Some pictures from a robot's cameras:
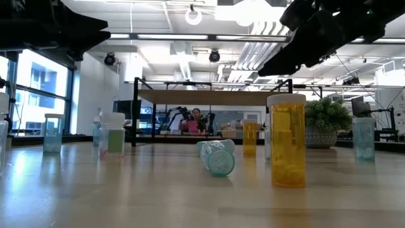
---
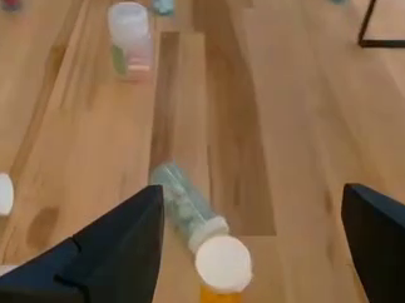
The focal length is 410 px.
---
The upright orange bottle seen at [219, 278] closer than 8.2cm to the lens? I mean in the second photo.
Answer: nope
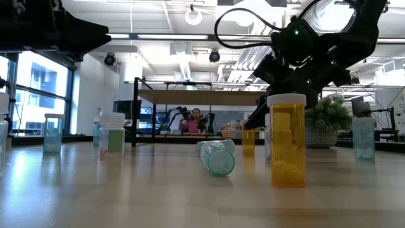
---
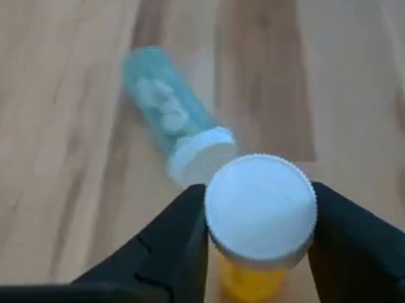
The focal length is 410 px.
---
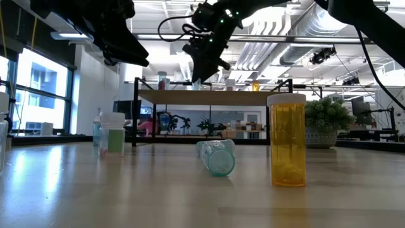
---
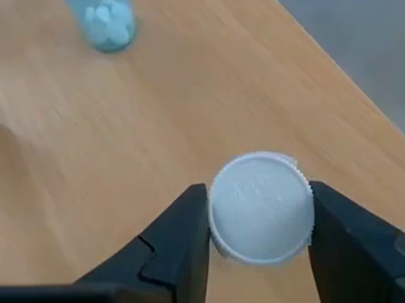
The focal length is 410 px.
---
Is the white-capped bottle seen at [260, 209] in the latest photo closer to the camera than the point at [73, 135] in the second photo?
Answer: yep
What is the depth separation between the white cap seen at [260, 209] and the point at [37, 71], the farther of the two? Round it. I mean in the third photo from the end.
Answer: 11cm
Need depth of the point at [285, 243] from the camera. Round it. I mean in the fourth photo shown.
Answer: 9cm
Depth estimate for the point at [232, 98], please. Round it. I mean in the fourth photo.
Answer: 19cm
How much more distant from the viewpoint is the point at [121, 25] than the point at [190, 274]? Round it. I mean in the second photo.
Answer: 7cm
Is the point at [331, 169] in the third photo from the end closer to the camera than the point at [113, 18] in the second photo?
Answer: yep
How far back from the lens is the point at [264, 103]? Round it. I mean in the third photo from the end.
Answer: 18cm
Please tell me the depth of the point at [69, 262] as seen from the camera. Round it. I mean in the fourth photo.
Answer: 15cm
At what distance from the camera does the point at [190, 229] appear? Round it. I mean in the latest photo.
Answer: 8cm
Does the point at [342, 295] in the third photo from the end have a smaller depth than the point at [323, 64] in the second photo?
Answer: yep
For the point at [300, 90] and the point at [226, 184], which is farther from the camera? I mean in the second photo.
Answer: the point at [300, 90]
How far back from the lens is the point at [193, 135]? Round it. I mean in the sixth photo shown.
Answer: 16cm
